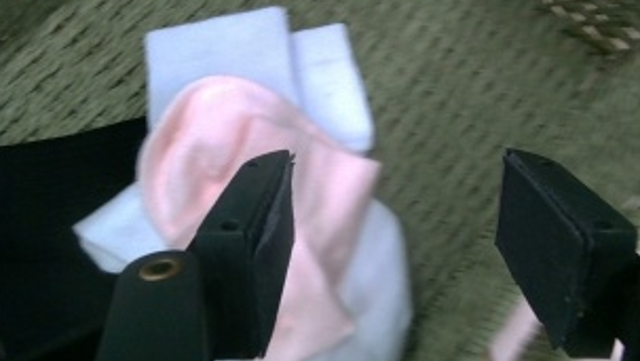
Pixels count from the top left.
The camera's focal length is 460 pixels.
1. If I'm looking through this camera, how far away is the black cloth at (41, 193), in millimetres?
213 mm from the camera.
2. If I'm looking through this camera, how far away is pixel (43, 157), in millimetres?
217 mm from the camera.
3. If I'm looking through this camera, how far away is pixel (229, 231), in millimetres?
72 mm from the camera.
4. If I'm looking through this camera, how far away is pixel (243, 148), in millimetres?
180 mm from the camera.
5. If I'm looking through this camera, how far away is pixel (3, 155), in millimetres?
214 mm from the camera.
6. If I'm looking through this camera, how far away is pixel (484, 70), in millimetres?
243 mm from the camera.
